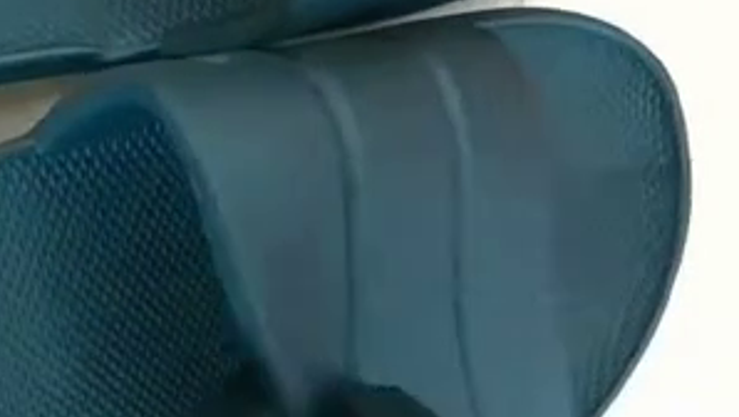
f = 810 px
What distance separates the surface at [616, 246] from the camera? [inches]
6.2 inches
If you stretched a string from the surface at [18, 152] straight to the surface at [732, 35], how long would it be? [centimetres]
18.4 centimetres
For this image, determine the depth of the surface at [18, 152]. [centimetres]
10.8 centimetres
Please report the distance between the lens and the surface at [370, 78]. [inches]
4.3 inches
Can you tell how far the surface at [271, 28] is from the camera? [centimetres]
11.6 centimetres
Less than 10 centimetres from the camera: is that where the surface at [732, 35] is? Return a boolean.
false
